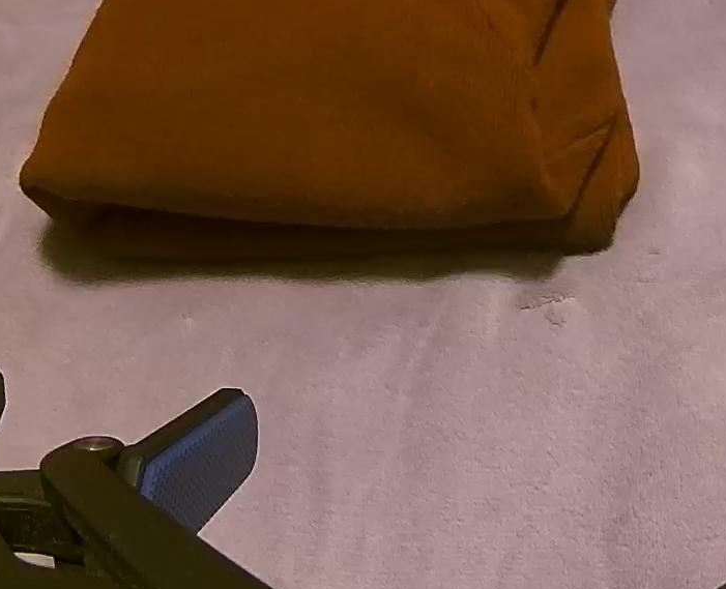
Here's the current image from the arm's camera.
pixel (269, 329) distance from viewpoint: 28.2 centimeters
pixel (342, 500) vs pixel (295, 253) nearer camera: pixel (342, 500)
pixel (21, 452) distance from viewpoint: 26.9 centimeters
pixel (672, 383) camera range: 24.9 centimeters
pixel (126, 355) camera distance: 28.4 centimeters
